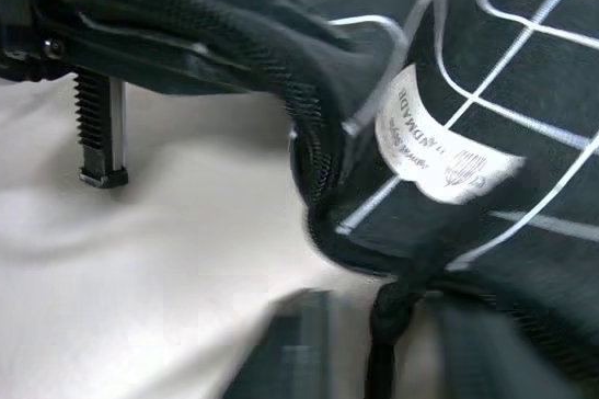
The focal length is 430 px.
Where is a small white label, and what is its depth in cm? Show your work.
Pixel: (433, 138)
Edge pixels: (384, 102), (488, 192)
Apparent span = √((488 − 384)² + (192 − 102)²) = 138 px
True span ≈ 3.5 cm
Depth = focal length × true span ÷ apparent span = 430 × 3.5 ÷ 138 = 10.9 cm
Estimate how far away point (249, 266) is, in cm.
12.8
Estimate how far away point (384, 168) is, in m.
0.106
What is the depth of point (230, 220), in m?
0.138
